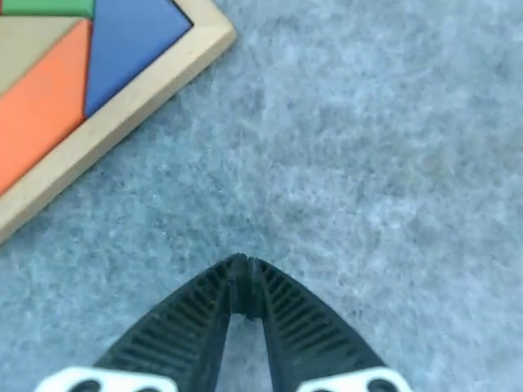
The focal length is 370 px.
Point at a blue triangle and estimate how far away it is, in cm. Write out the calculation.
Location: (133, 30)
Edges: (94, 18), (140, 71)
Apparent size = √((140 - 94)² + (71 - 18)²) = 70 px
Actual size ≈ 2.5 cm
Depth = focal length · actual size / apparent size = 370 · 2.5 / 70 = 13.2 cm
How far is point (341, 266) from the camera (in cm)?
12.4
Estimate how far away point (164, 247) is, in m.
0.132
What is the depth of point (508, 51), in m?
0.120
